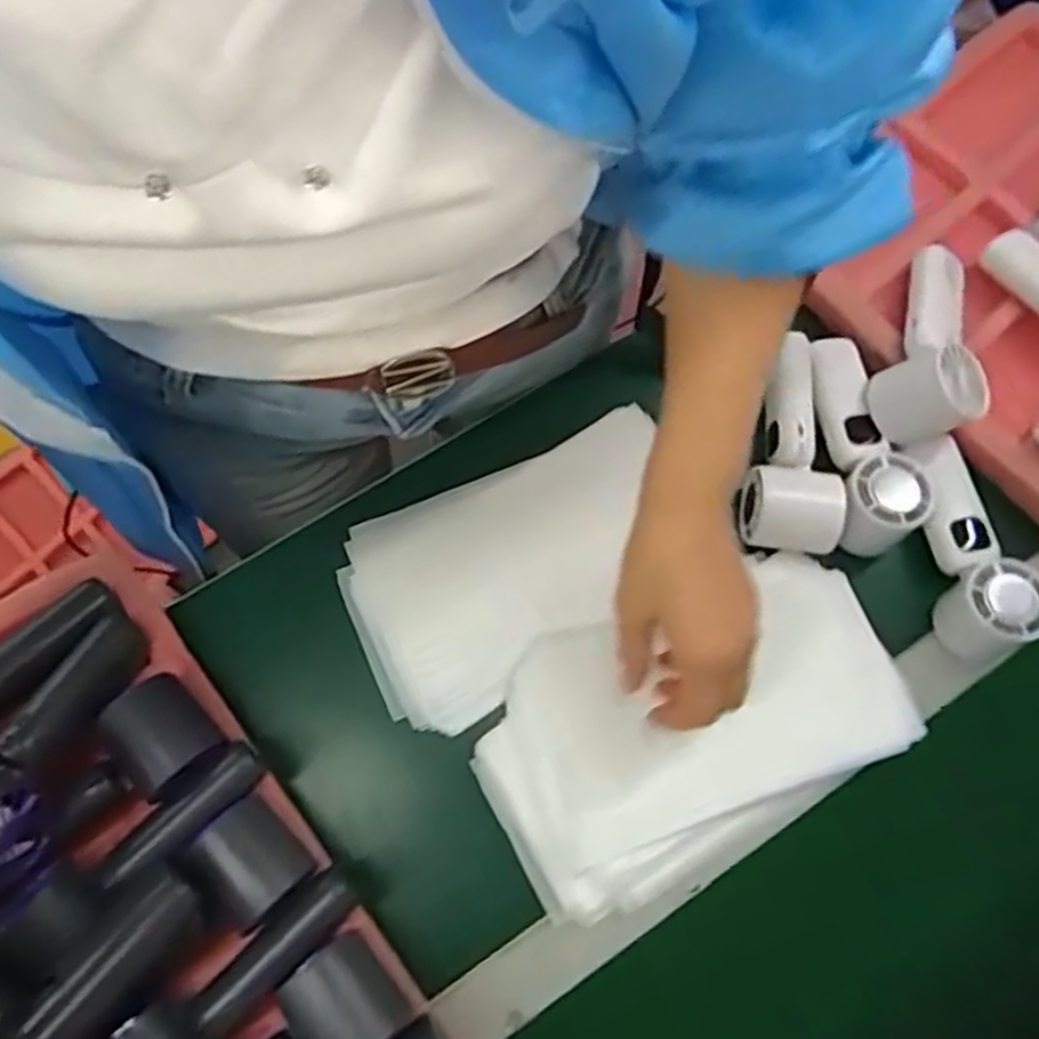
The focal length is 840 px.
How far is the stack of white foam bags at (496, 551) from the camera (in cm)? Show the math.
Edges: (338, 580), (651, 439)
Physical size: about 23.8 cm
Apparent size = sqrt((651 - 338)^2 + (580 - 439)^2) = 343 px
Depth = focal length * physical size / apparent size = 840 * 23.8 / 343 = 58.3 cm
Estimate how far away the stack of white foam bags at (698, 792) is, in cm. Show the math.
Edges: (499, 822), (866, 617)
Physical size: about 27.3 cm
Apparent size = sqrt((866 - 499)^2 + (822 - 617)^2) = 420 px
Depth = focal length * physical size / apparent size = 840 * 27.3 / 420 = 54.6 cm
